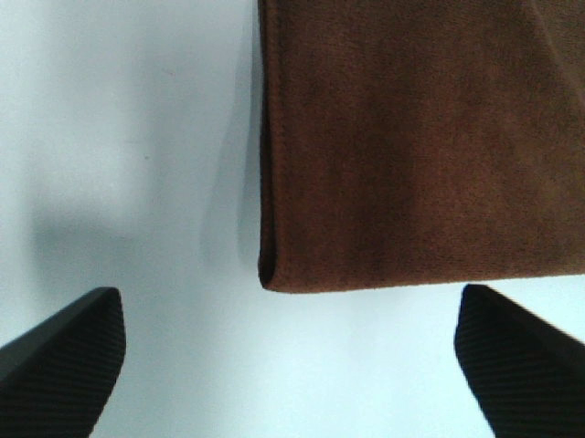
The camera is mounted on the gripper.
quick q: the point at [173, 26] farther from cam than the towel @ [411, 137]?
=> no
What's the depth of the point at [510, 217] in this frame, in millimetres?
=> 208 millimetres
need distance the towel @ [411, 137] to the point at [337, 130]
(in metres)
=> 0.034 metres
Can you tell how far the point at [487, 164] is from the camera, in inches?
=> 7.9 inches
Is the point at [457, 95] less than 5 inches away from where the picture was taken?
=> no
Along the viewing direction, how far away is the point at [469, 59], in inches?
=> 7.6 inches
